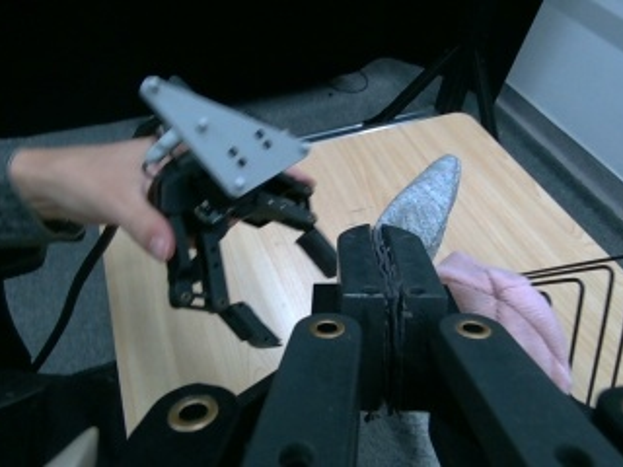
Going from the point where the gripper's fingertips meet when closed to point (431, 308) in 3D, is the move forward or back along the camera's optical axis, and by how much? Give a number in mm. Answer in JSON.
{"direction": "back", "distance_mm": 36}

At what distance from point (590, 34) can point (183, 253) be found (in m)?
1.620

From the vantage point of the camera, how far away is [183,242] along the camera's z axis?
0.863 feet

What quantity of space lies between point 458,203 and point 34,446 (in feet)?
1.802

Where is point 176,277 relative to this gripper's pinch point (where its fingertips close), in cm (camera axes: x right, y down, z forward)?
(-9.7, 2.0, 14.8)

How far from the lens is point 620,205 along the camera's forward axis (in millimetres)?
1401

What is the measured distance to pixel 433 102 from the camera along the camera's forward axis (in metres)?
1.749

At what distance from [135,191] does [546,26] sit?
5.589 ft

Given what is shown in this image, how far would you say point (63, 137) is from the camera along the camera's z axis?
58.53 inches

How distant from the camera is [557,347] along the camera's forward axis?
26.7cm

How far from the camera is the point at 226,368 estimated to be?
0.433m

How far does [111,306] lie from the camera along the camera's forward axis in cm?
47.6

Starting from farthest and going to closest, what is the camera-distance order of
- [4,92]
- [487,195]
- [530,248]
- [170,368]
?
[4,92], [487,195], [530,248], [170,368]

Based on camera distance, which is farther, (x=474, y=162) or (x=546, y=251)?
(x=474, y=162)

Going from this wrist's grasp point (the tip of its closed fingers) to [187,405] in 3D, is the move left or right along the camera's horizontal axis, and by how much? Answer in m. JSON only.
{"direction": "left", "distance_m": 0.033}

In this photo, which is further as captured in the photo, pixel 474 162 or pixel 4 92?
pixel 4 92

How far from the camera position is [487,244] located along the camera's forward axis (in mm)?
538

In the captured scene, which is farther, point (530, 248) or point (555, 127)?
point (555, 127)

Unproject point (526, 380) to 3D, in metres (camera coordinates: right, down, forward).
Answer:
(0.029, 0.020, 0.055)

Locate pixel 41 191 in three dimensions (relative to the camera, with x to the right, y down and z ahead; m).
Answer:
(-0.177, -0.028, 0.289)

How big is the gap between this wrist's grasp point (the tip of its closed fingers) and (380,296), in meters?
0.034

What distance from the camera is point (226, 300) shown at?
26.8cm

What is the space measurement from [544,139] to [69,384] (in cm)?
171.8

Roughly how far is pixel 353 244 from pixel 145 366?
0.397 meters

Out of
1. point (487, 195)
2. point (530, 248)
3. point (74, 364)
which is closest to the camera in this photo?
point (530, 248)

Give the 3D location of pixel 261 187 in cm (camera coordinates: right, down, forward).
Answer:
(-3.4, -3.2, 30.2)

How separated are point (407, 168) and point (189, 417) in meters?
0.601
